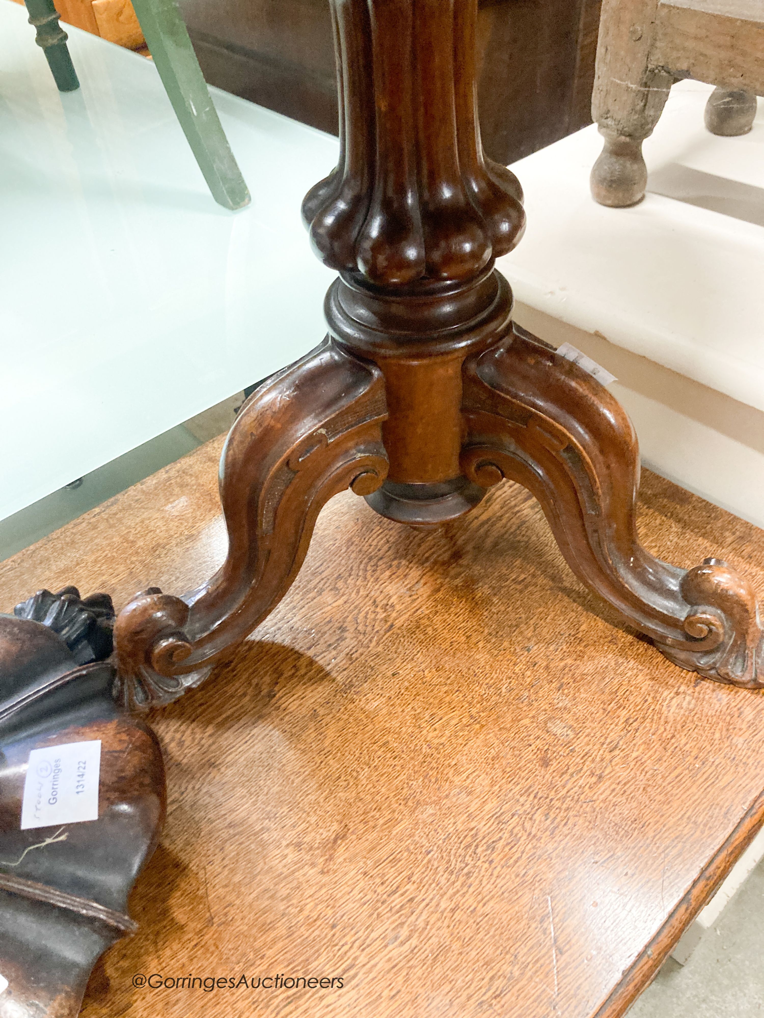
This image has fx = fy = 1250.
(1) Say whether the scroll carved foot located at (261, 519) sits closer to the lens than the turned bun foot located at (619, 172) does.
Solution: yep
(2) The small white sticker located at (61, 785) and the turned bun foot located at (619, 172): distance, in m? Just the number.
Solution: 0.831
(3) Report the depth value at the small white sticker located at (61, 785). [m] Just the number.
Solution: 0.865
